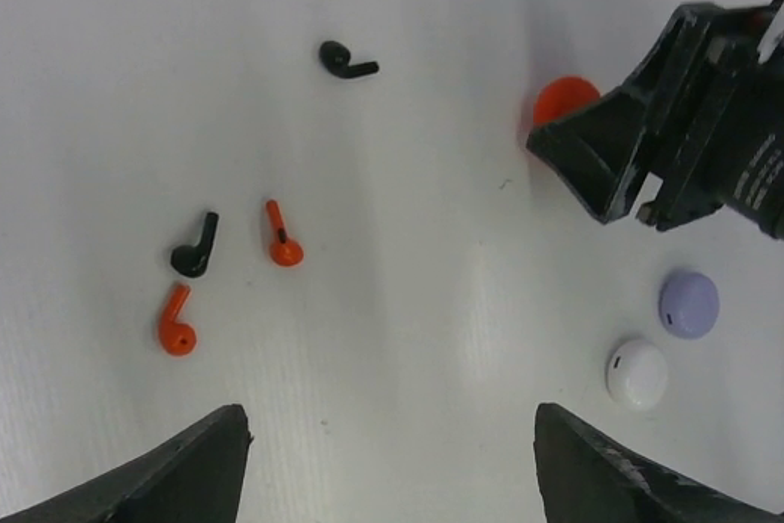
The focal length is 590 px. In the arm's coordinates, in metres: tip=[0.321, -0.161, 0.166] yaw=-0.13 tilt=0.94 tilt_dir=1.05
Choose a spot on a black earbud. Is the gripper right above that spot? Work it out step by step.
Black earbud: pixel (336, 56)
Where the gripper would land: (241, 369)
Error right in the image ≈ 0.045 m
Error up in the image ≈ 0.154 m
Image right, in the arm's axes = (cos(yaw), sin(yaw)) = (cos(-0.13), sin(-0.13)) = (0.992, -0.130)
Image up, in the arm's axes = (-sin(yaw), cos(yaw)) = (0.130, 0.992)
Move = error right · image right + error up · image up = 0.045 · (0.992, -0.130) + 0.154 · (0.130, 0.992) = (0.065, 0.147) m
New position = tip + move = (0.321, -0.161) + (0.065, 0.147) = (0.386, -0.014) m
Distance to move = √(0.065² + 0.147²) = 0.161 m
Lined up (within 0.02 m)? 0.161 ≥ 0.02, so no
